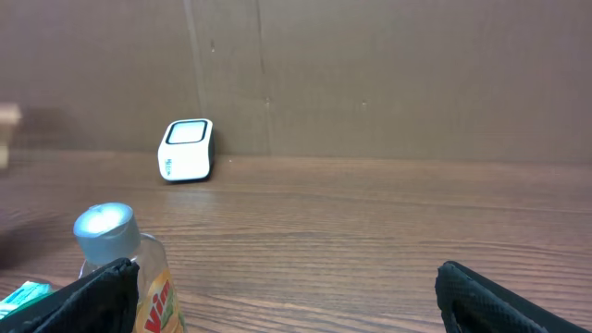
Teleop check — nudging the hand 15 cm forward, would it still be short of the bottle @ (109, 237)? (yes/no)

no

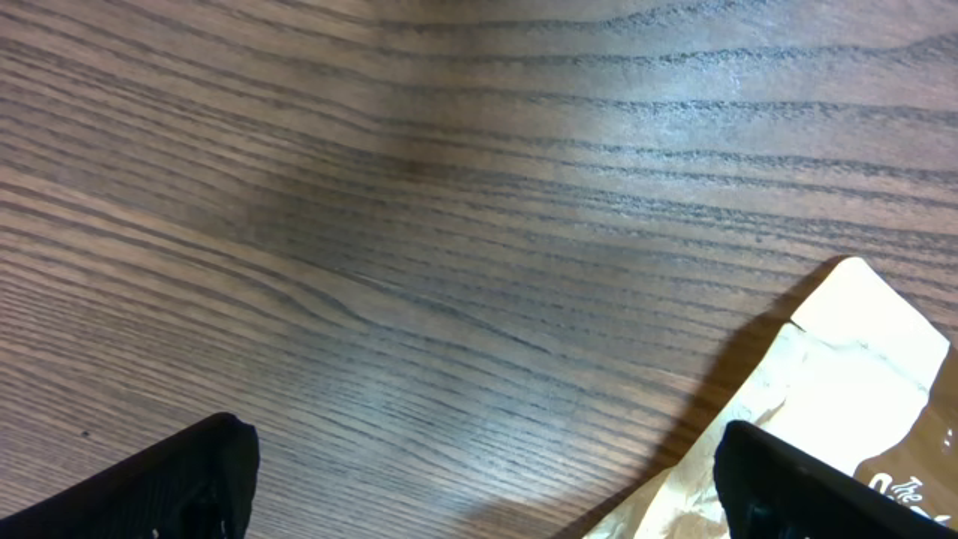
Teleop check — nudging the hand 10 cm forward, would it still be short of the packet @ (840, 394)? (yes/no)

no

